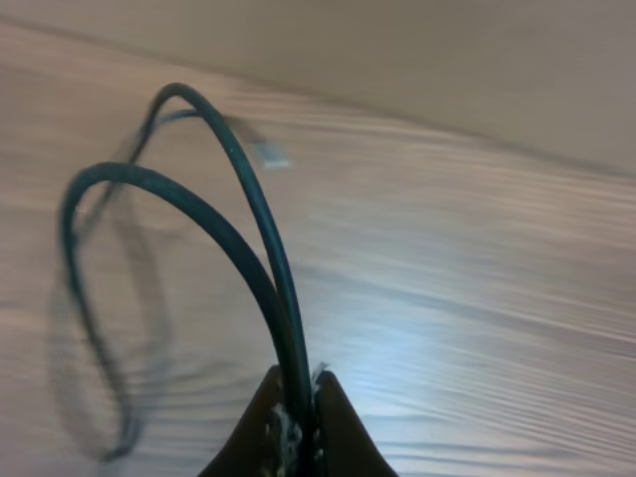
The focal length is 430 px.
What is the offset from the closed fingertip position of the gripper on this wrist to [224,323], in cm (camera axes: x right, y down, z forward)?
(-7.1, 3.4, 24.5)

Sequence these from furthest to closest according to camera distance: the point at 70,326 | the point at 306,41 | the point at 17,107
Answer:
1. the point at 17,107
2. the point at 306,41
3. the point at 70,326

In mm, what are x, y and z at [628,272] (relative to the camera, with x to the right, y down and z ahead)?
(279, 30, 388)

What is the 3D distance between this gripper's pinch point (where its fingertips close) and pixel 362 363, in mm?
257

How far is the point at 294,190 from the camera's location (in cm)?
38.3

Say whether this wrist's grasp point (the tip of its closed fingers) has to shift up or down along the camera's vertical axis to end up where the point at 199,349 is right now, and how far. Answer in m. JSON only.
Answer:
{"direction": "down", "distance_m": 0.052}

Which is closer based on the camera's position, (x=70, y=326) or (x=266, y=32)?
(x=70, y=326)

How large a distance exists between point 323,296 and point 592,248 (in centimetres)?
25.0

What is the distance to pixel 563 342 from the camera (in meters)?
0.362

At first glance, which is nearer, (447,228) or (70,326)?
(70,326)

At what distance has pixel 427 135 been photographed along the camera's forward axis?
41.3 centimetres

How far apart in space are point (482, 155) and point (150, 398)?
0.358 m

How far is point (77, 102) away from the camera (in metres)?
0.390

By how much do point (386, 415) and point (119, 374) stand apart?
205mm

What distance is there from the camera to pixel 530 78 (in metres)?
0.339

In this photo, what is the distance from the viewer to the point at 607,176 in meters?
0.417

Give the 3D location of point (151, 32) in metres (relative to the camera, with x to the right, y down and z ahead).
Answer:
(-0.159, -0.197, 0.406)

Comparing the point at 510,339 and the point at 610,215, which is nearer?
the point at 510,339

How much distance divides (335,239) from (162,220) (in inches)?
5.84

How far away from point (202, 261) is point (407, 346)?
0.595ft

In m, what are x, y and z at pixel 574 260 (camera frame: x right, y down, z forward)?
(0.229, 0.020, 0.387)

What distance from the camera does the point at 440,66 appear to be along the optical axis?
1.144ft

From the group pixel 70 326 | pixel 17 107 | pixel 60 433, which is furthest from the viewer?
pixel 17 107

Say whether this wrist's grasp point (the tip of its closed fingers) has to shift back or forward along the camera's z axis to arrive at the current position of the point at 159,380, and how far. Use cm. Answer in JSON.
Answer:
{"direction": "forward", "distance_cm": 22.7}

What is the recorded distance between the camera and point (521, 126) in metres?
0.387

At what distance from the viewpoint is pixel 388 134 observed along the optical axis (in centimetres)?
41.0
